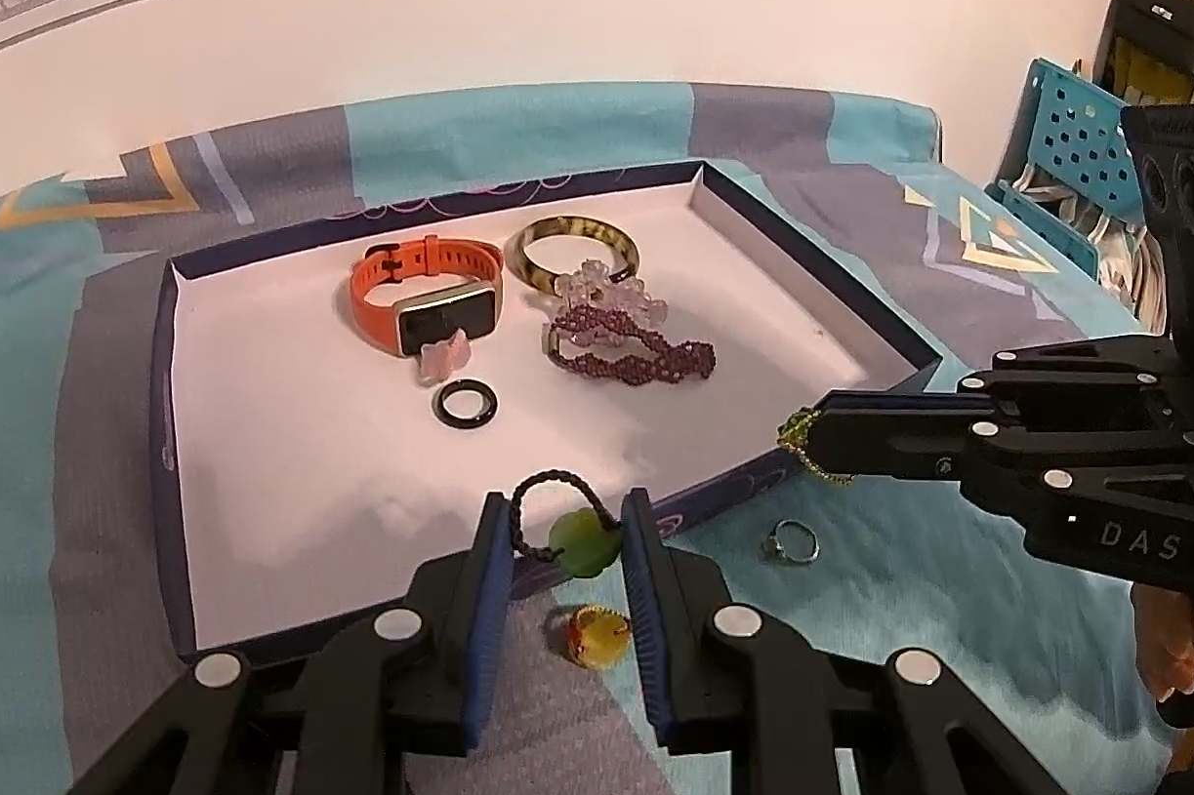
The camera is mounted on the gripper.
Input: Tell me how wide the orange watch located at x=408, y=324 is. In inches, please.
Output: 2.5 in.
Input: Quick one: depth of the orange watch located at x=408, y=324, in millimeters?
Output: 224 mm.
